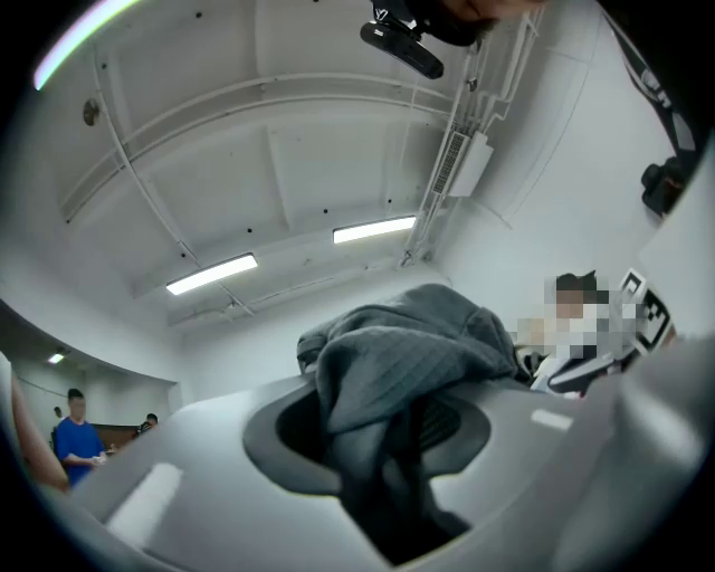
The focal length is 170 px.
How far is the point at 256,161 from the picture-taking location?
1364 mm

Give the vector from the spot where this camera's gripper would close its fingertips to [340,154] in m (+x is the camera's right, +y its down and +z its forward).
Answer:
(-0.281, -1.611, 1.589)

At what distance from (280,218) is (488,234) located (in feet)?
10.542

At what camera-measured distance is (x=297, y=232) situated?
210.9 cm

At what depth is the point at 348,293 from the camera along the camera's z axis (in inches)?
125.60

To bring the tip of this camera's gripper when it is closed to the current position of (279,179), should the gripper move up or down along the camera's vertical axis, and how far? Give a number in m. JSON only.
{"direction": "up", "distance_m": 1.242}

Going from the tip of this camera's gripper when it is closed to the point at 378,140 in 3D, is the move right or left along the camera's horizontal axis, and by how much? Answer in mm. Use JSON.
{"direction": "right", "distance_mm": 178}

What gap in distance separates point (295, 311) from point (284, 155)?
239.0cm

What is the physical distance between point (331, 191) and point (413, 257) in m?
2.245

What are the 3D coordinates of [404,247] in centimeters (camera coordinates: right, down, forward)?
(77.0, -69.9, 300.1)

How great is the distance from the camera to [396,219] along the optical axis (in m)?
2.099

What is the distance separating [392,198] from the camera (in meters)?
2.523

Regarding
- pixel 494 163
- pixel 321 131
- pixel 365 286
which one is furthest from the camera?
pixel 365 286

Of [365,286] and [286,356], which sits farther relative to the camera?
[365,286]

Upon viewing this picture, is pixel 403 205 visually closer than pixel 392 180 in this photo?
No

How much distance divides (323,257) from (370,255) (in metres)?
0.893

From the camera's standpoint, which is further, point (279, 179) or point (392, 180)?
point (392, 180)

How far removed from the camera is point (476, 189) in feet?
7.492

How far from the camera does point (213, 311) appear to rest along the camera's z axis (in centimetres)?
225.4

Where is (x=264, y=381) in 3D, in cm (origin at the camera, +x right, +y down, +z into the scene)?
(-157.0, 153.2, 223.7)

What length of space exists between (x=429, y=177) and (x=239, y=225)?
9.672 feet

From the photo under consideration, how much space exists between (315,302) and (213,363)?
7.137 ft

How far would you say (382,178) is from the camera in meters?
2.179

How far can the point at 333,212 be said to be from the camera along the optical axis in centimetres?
232.8

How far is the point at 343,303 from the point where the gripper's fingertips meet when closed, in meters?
3.000

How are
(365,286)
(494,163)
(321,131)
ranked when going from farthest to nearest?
(365,286)
(494,163)
(321,131)

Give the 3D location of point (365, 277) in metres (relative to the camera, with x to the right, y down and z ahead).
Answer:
(0.056, -0.153, 3.298)
